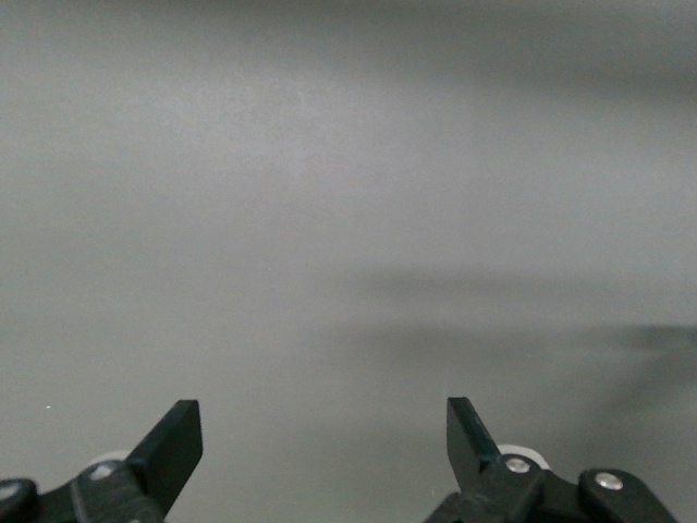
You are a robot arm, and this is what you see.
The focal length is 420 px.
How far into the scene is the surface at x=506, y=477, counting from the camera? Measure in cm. around 10.1 cm
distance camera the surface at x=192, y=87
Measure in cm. around 51.8 cm
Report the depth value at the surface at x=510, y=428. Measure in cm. around 59.6 cm
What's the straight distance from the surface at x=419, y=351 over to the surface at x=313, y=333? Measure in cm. around 14.8 cm
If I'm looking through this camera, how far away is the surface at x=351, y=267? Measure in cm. around 55.7 cm
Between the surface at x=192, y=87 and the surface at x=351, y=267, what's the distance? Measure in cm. around 29.9 cm
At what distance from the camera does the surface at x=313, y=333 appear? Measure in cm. around 57.6 cm
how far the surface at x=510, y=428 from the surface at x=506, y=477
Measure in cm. around 56.0 cm
